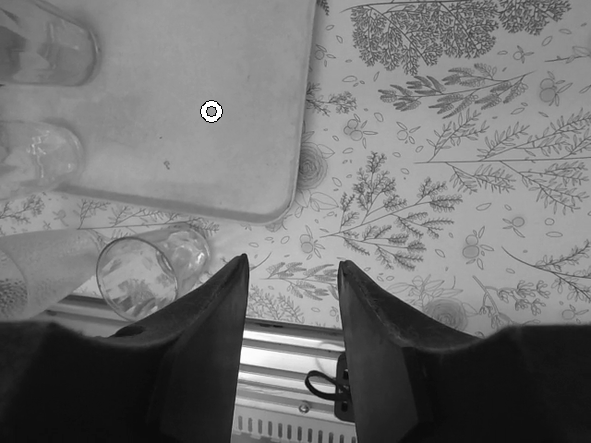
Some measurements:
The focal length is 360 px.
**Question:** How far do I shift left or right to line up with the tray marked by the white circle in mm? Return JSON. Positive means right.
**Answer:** {"right_mm": -75}

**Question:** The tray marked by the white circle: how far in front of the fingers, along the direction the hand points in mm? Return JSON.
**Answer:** {"answer_mm": 198}

